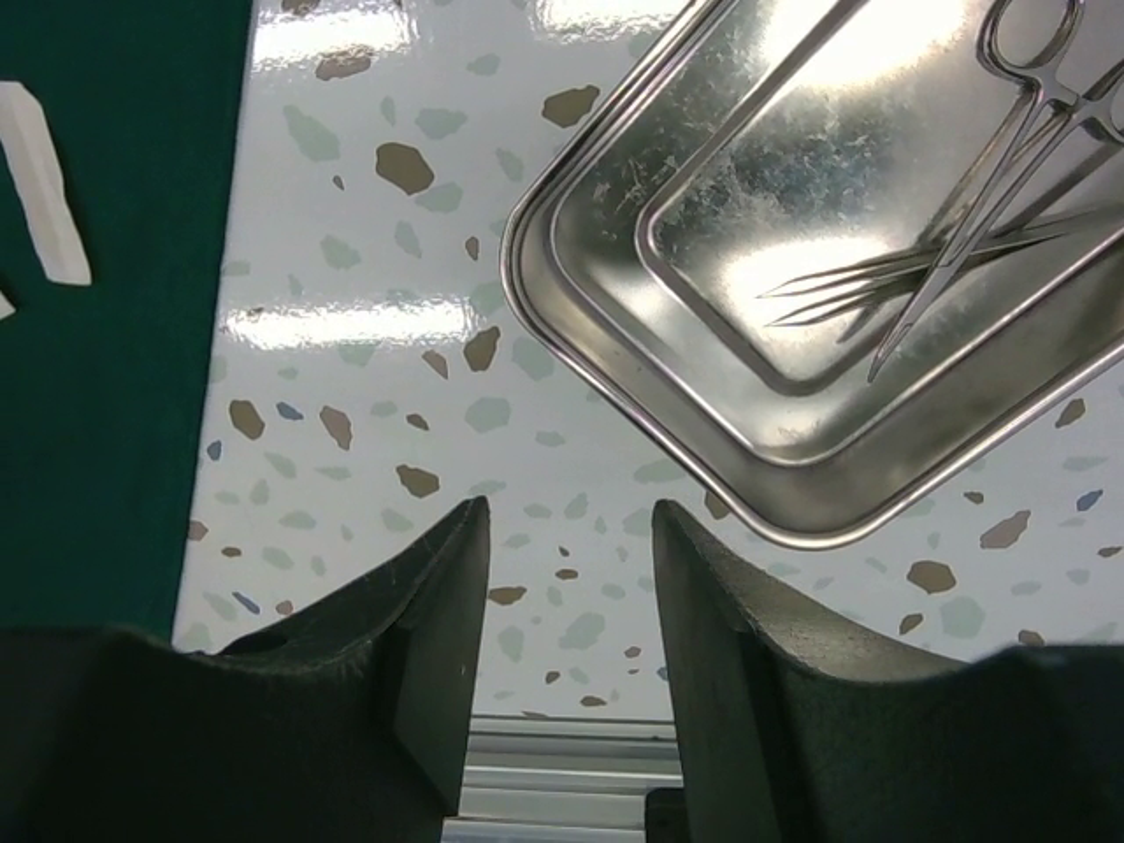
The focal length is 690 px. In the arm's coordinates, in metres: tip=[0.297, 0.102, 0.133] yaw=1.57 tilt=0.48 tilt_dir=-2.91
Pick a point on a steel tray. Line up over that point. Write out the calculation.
Steel tray: pixel (564, 325)
Spot straight below the gripper: (600, 391)
Error right in the image ≈ -0.013 m
Error up in the image ≈ 0.018 m
Image right, in the arm's axes = (cos(yaw), sin(yaw)) = (cos(1.57), sin(1.57)) = (0.001, 1.000)
Image up, in the arm's axes = (-sin(yaw), cos(yaw)) = (-1.000, 0.001)
Move = error right · image right + error up · image up = -0.013 · (0.001, 1.000) + 0.018 · (-1.000, 0.001) = (-0.018, -0.013) m
Target = tip + move = (0.297, 0.102) + (-0.018, -0.013) = (0.279, 0.089) m
Distance to move = √((-0.018)² + (-0.013)²) = 0.022 m
Lined up to begin with (within 0.02 m)? 0.022 ≥ 0.02, so no
